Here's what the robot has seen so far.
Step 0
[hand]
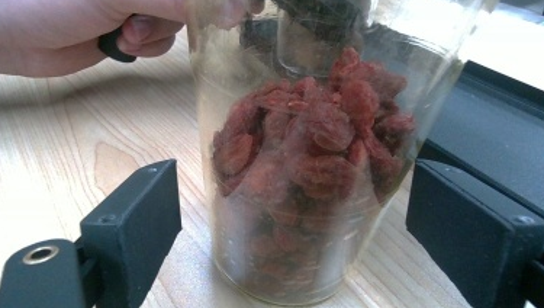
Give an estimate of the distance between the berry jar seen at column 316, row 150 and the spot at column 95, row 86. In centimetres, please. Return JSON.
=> {"estimate_cm": 22.1}
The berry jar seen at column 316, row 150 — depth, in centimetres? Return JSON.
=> {"estimate_cm": 8.2}
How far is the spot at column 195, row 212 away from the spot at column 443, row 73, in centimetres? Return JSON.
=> {"estimate_cm": 12.9}
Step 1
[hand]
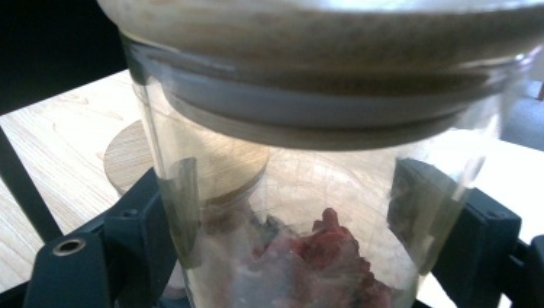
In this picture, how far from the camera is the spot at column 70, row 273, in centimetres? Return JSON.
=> {"estimate_cm": 5.5}
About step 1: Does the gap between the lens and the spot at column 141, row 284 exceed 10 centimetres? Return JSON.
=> {"estimate": false}
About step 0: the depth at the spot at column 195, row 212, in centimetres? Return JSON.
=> {"estimate_cm": 16.3}
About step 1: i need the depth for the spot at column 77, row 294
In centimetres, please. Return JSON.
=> {"estimate_cm": 5.1}
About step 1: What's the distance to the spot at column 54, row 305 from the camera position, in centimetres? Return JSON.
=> {"estimate_cm": 4.9}
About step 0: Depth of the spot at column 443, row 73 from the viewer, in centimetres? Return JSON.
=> {"estimate_cm": 7.4}
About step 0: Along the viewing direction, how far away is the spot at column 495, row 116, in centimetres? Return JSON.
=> {"estimate_cm": 20.9}
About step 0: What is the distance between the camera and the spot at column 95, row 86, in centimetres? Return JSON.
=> {"estimate_cm": 23.9}
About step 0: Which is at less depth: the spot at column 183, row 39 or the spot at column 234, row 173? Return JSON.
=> {"estimate": "spot at column 234, row 173"}
